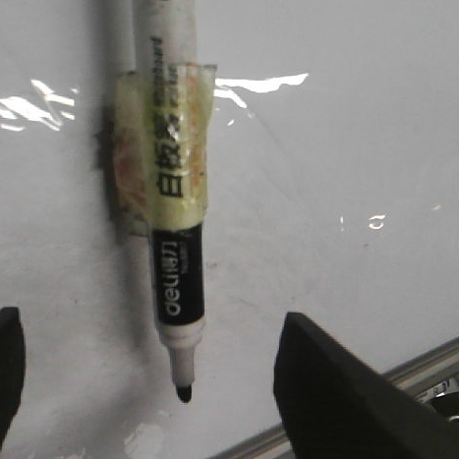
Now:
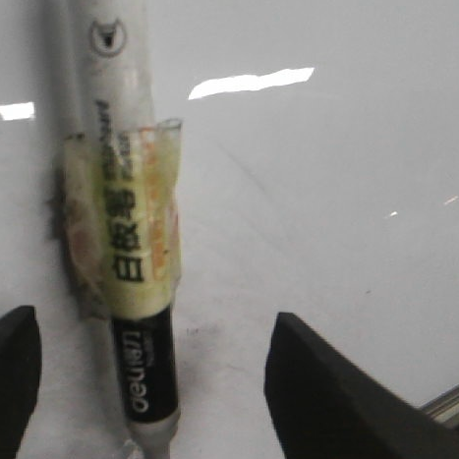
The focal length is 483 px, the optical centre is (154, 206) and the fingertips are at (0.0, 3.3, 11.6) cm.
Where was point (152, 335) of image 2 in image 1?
[187, 246]
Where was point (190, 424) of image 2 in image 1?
[206, 349]
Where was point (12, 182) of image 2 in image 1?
[67, 114]
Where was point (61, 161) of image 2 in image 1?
[112, 97]
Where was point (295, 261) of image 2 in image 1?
[302, 210]
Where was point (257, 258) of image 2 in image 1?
[269, 204]
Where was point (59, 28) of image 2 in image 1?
out of view
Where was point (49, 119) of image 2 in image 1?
[100, 61]
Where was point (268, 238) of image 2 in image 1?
[280, 187]
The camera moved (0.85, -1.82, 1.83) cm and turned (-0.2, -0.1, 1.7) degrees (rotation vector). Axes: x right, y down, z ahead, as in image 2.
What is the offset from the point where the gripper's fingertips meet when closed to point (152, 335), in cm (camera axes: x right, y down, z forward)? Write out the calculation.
Same point in image 1: (187, 246)
Lens distortion: small
Corrected for the turn = (187, 246) rotated by (0.2, 0.1, -1.7) degrees = (189, 243)
Shift in y = 243 − 335 = -92 px
Pixels from centre = 243 − 206 = 37 px
Depth = (focal length × move down − pixels from centre × move ahead) / shift = (483 × (-1.82) − 37 × 1.83) / (-92) = (-879.06 − 67.71) / (-92) = -946.77 / (-92) = 10.3 cm
Right of the camera = (x − centre x) × depth / focal length = (152 − 154) × 10.3 / 483 = 0.0 cm
Down from the camera = (y − centre y) × depth / focal length = (335 − 206) × 10.3 / 483 = 2.8 cm
From the fingertips = (right, down, depth) − fingertips = (0.0, 2.8, 10.3) − (0.0, 3.3, 11.6) = (0.0, -0.5, -1.3) cm
Between the fingers? yes
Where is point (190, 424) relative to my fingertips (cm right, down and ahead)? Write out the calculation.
Same point in image 1: (206, 349)
Lens distortion: small
Corrected for the turn = (206, 349) rotated by (0.2, 0.1, -1.7) degrees = (211, 346)
Shift in y = 346 − 424 = -78 px
Pixels from centre = 346 − 206 = 140 px
Depth = (focal length × move down − pixels from centre × move ahead) / shift = (483 × (-1.82) − 140 × 1.83) / (-78) = (-879.06 − 256.2) / (-78) = -1135.26 / (-78) = 14.6 cm
Right of the camera = (x − centre x) × depth / focal length = (190 − 154) × 14.6 / 483 = 1.1 cm
Down from the camera = (y − centre y) × depth / focal length = (424 − 206) × 14.6 / 483 = 6.6 cm
From the fingertips = (right, down, depth) − fingertips = (1.1, 6.6, 14.6) − (0.0, 3.3, 11.6) = (1.1, 3.3, 3.0) cm
Between the fingers? no
